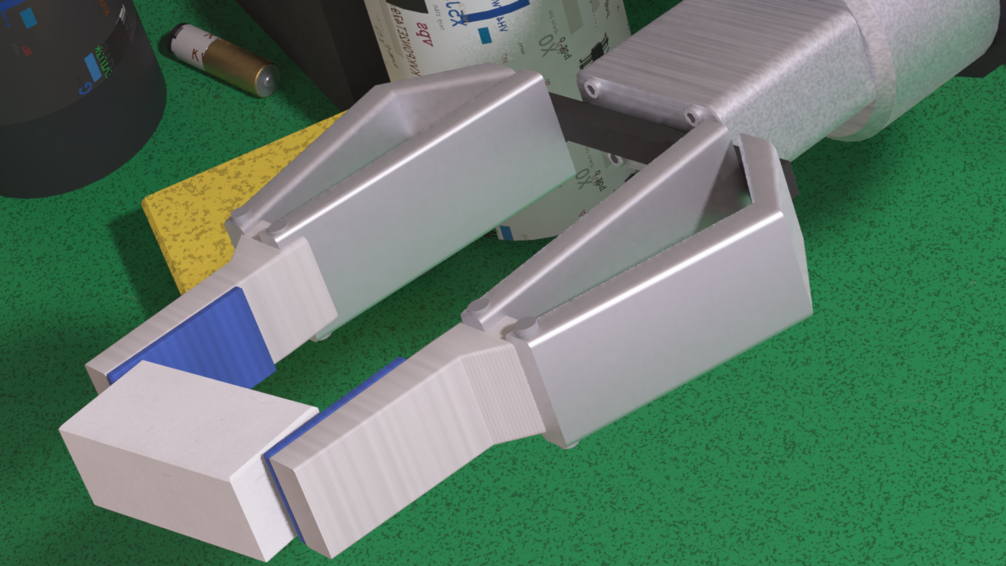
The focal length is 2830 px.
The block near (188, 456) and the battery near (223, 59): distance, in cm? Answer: Approximately 56.0 cm
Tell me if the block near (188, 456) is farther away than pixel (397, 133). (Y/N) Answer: N
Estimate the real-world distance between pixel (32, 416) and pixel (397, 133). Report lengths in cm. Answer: Approximately 38.9 cm
